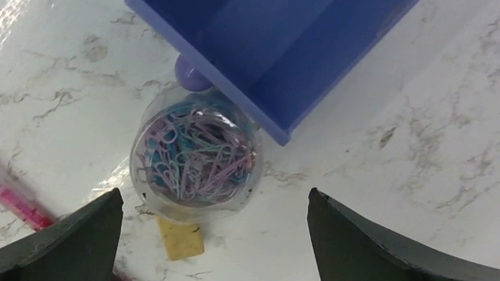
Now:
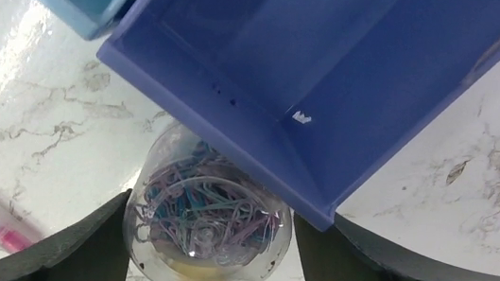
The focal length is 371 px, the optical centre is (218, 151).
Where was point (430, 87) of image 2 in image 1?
[355, 43]
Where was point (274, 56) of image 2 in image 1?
[243, 36]
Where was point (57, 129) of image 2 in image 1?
[57, 94]
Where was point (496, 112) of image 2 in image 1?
[414, 88]
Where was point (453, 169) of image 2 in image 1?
[384, 135]
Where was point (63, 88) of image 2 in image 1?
[66, 58]
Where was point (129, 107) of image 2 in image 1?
[122, 76]
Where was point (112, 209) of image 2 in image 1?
on the gripper
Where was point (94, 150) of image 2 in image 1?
[90, 115]
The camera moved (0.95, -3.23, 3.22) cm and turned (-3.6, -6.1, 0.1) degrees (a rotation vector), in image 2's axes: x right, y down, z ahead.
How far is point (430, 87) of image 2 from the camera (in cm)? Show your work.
Same point in image 1: (355, 43)
Lens distortion: small
Without the rotation = (355, 43) rotated by (3.6, 6.1, -0.1) degrees = (405, 11)
Shift in y = 11 - 87 = -76 px
Pixels from centre = 11 - 151 = -140 px
Depth = (focal length × move down - pixels from centre × move ahead) / shift = (371 × (-3.23) - (-140) × 3.22) / (-76) = (-1198.33 - (-450.8)) / (-76) = -747.53 / (-76) = 9.8 cm
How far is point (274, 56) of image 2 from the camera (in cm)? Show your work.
Same point in image 1: (243, 36)
Lens distortion: small
Without the rotation = (243, 36) rotated by (3.6, 6.1, -0.1) degrees = (284, 8)
Shift in y = 8 - 56 = -48 px
Pixels from centre = 8 - 151 = -143 px
Depth = (focal length × move down - pixels from centre × move ahead) / shift = (371 × (-3.23) - (-143) × 3.22) / (-48) = (-1198.33 - (-460.46)) / (-48) = -737.87 / (-48) = 15.4 cm
